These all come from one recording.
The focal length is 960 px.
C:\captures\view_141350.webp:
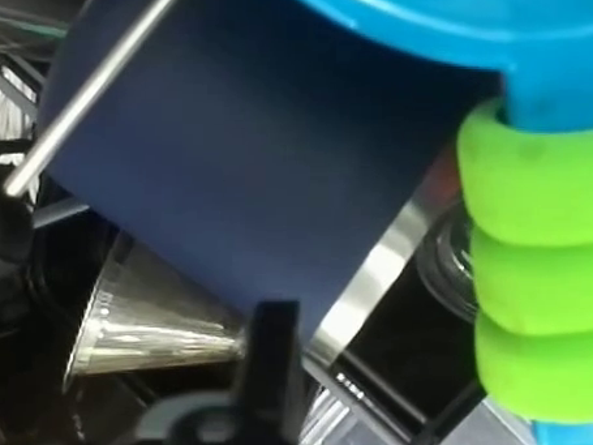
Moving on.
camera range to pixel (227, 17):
22.9 cm
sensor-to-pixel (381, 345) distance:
30.8 cm
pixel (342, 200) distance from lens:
22.6 cm
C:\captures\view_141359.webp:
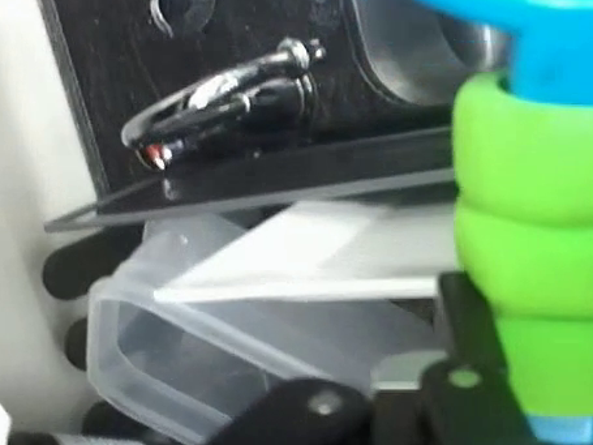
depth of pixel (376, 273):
31.6 cm
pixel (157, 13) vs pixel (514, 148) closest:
pixel (514, 148)
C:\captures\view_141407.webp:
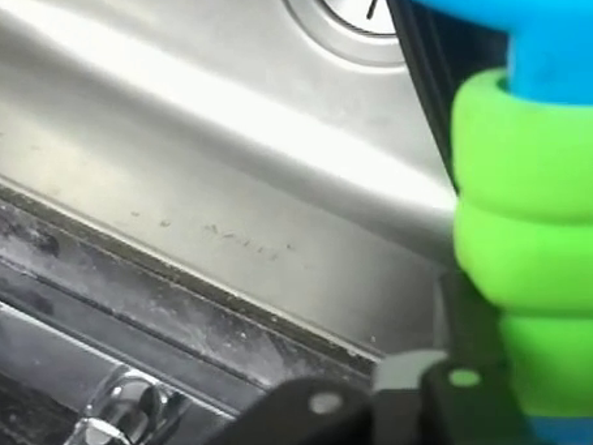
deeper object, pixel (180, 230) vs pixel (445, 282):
pixel (180, 230)
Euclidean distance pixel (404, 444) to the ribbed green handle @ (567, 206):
4.9 cm
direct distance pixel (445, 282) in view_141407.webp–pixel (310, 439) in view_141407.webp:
5.6 cm
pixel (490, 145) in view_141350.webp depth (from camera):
15.3 cm
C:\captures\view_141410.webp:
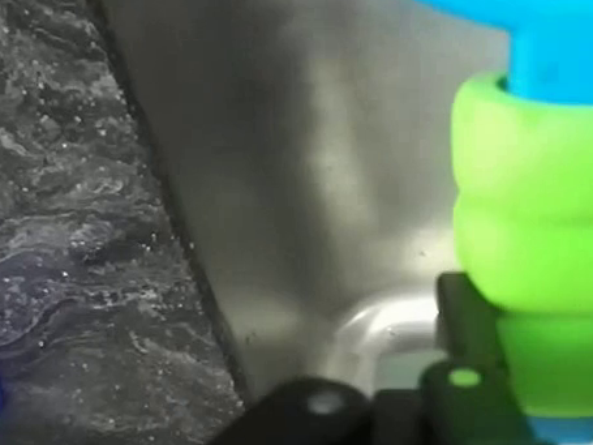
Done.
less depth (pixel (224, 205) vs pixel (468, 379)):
pixel (468, 379)
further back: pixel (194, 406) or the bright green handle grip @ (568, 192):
pixel (194, 406)
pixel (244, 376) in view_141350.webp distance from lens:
13.1 cm
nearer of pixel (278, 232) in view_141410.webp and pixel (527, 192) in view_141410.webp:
pixel (527, 192) in view_141410.webp
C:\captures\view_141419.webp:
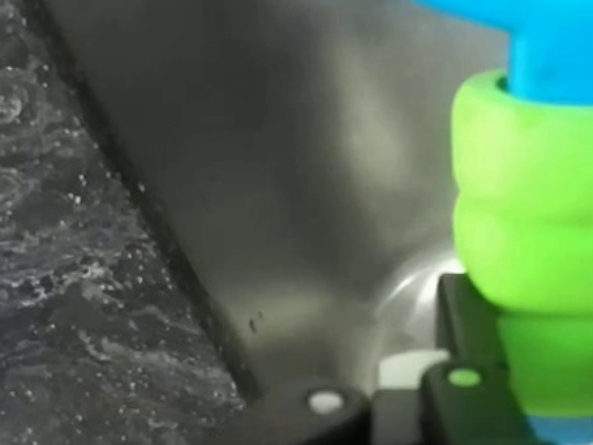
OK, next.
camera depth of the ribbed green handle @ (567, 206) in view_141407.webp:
14.5 cm
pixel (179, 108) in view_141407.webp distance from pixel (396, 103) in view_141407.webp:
12.5 cm
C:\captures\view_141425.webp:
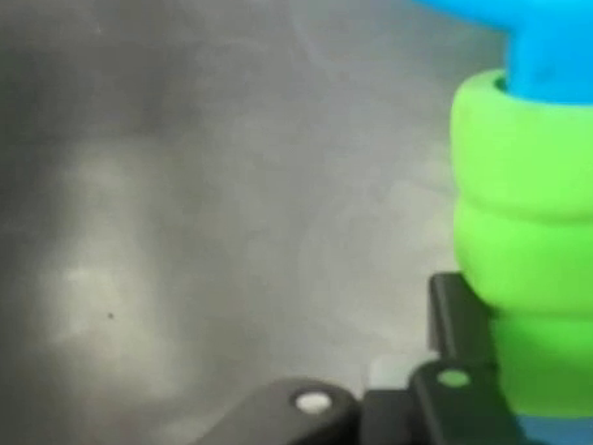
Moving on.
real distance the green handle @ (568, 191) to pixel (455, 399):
4.2 cm
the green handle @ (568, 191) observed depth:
14.3 cm
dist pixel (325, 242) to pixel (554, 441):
9.0 cm
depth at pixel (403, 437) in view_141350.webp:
28.7 cm
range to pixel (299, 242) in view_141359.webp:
37.0 cm
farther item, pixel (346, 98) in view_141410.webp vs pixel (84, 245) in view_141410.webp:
pixel (346, 98) in view_141410.webp
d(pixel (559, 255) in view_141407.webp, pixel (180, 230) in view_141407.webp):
35.1 cm
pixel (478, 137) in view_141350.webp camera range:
15.5 cm
